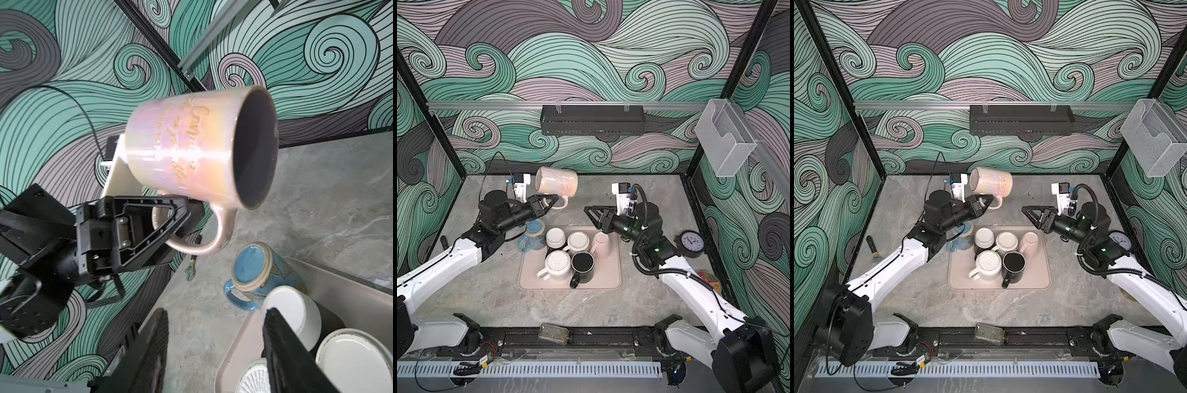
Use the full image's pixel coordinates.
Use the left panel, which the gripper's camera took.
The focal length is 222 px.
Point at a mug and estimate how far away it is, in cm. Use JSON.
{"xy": [190, 150], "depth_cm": 15.6}
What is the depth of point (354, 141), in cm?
53.0
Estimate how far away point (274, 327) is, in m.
0.08
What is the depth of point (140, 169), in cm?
19.0
